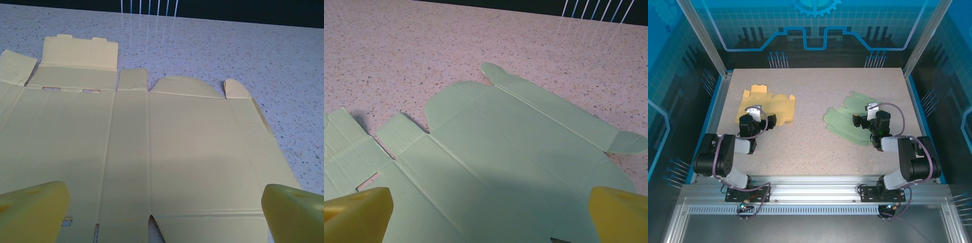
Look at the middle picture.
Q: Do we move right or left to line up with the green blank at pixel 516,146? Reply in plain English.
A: Right, that's it.
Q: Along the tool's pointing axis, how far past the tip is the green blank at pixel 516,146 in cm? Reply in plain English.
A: 10.0 cm ahead.
